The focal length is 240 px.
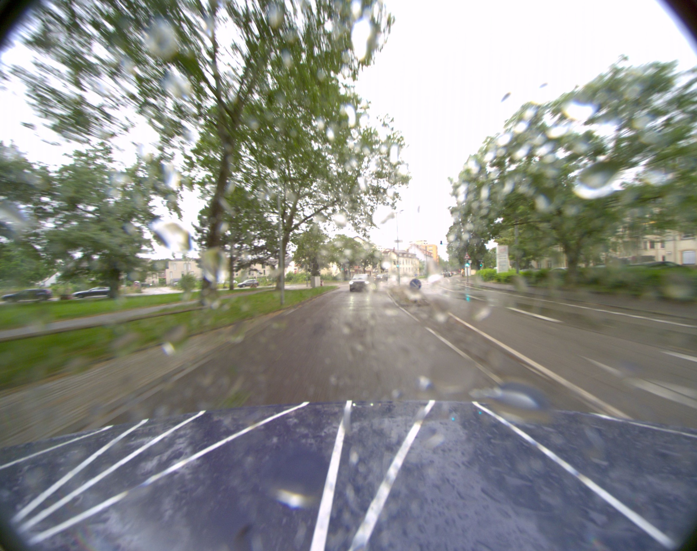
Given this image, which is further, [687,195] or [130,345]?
[687,195]

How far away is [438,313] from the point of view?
1042cm

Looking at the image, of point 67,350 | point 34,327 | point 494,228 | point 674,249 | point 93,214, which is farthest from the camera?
point 674,249

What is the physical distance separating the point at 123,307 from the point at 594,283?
92.6 ft

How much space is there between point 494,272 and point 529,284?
9856mm

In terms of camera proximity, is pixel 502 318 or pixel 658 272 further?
pixel 658 272

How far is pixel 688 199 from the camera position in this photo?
35.1ft

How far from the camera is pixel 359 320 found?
887cm

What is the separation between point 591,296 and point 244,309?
1882 centimetres

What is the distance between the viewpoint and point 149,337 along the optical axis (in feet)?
21.3

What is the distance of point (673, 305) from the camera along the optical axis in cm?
1029

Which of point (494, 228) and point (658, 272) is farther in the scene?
point (494, 228)

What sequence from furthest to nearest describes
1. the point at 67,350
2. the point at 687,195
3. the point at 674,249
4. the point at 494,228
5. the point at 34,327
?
the point at 674,249
the point at 494,228
the point at 687,195
the point at 34,327
the point at 67,350

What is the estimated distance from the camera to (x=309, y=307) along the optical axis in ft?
42.4

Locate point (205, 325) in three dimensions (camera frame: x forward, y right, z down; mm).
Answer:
(7867, -4630, 1526)

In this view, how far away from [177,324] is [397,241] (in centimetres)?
2376

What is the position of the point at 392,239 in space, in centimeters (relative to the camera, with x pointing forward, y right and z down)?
(2835, 491, -452)

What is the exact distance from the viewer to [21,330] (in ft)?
26.0

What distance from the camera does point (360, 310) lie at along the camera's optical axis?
11629mm

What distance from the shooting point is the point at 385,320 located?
900cm

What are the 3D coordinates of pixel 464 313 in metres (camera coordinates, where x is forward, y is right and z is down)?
(10.01, 4.70, 1.45)

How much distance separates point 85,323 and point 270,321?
6984mm

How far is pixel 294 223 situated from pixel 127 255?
722 inches
